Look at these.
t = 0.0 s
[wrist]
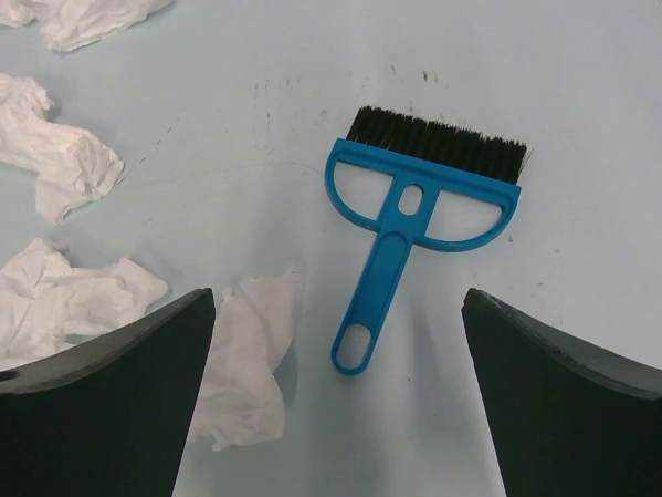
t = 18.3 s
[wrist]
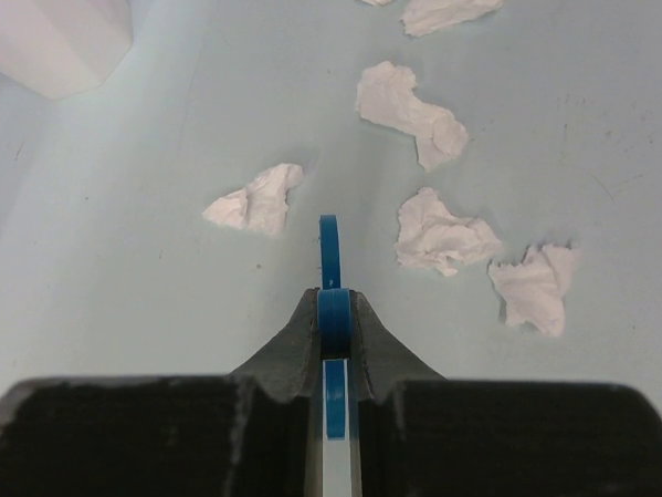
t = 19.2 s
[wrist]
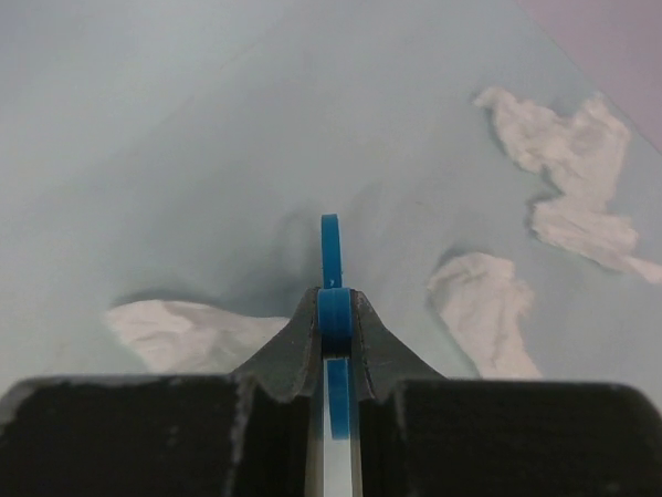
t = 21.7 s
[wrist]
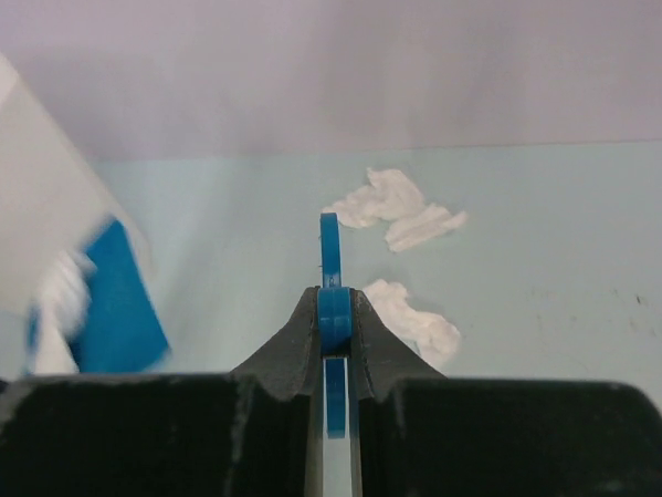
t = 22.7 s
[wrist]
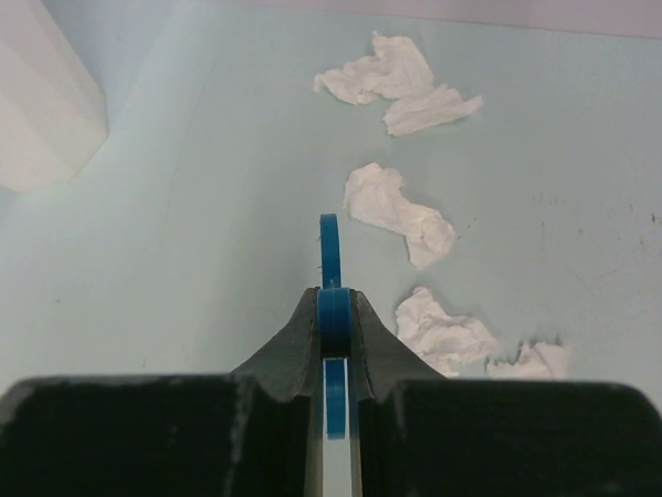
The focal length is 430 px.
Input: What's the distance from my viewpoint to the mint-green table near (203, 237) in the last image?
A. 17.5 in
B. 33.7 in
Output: A
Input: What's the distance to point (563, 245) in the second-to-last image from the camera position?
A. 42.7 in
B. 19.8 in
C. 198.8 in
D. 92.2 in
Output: B
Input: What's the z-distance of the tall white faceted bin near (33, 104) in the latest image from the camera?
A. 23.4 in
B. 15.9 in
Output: B
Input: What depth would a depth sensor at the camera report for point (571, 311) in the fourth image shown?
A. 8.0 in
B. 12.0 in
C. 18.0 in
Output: C
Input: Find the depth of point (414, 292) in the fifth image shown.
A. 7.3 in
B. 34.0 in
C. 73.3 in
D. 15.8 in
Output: D
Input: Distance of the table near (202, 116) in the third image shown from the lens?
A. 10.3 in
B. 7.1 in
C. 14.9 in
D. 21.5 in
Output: A
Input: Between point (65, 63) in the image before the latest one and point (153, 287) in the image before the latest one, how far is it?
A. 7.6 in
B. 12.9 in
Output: B
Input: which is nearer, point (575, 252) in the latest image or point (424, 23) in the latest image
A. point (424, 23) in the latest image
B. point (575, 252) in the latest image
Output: B
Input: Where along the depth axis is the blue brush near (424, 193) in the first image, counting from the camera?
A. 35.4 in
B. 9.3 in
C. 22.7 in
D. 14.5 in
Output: B
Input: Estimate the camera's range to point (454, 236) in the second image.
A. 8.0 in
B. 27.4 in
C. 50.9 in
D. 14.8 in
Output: D
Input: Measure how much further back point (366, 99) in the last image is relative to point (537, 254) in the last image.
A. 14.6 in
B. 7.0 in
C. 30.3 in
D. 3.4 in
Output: D
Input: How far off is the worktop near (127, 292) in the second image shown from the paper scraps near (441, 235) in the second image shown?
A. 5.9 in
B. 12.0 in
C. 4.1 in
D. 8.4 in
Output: B
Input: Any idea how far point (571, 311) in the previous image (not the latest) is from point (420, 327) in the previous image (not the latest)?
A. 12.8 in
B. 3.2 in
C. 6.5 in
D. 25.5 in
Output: C
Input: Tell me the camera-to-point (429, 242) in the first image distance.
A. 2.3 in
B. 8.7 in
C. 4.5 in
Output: B
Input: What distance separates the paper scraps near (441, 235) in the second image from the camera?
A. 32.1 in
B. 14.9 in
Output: B
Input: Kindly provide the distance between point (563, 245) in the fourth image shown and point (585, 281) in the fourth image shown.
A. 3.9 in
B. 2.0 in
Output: B
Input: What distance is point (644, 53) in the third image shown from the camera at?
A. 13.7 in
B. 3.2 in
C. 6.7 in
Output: A
